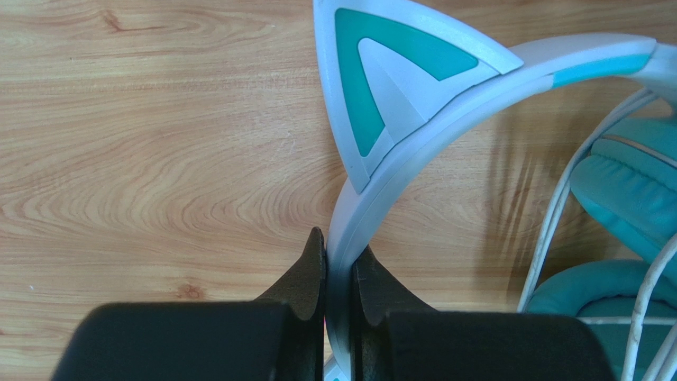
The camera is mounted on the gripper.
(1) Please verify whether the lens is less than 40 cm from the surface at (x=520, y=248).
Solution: yes
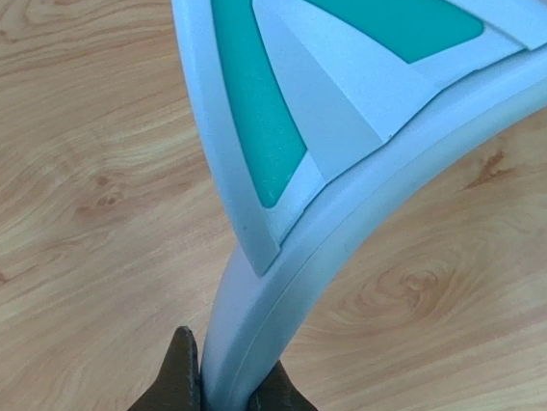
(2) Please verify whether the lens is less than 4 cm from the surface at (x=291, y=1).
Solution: no
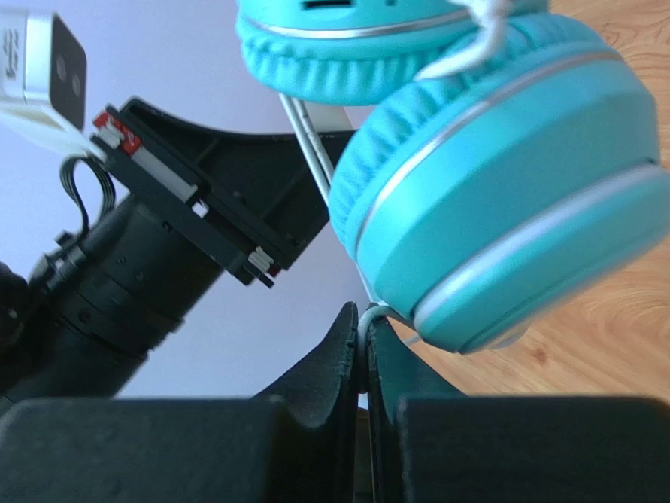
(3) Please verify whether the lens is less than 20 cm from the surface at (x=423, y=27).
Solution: yes
